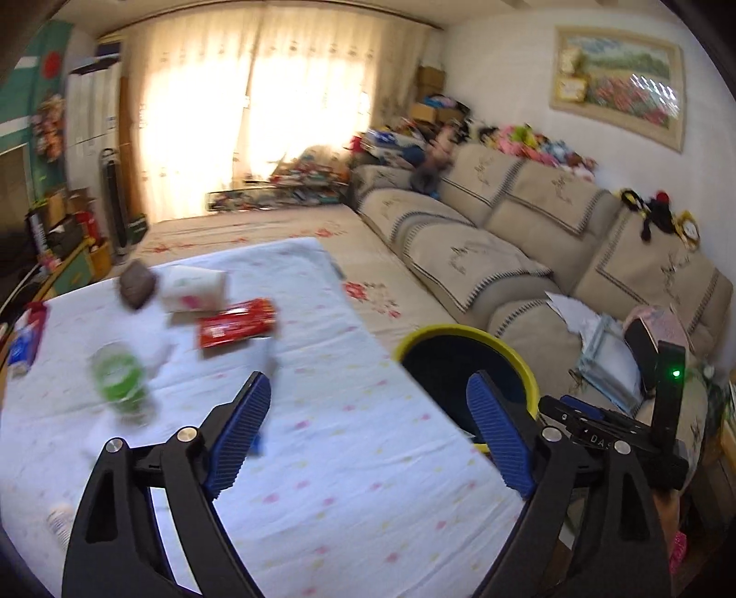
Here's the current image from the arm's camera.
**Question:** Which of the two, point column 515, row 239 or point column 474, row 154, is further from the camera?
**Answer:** point column 474, row 154

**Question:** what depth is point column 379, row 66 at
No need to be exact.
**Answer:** approx. 7 ft

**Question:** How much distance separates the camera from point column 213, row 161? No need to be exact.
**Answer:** approx. 7 ft

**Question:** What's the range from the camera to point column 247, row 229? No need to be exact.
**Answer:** approx. 6 ft

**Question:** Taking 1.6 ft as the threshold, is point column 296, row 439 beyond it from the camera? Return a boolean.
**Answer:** false

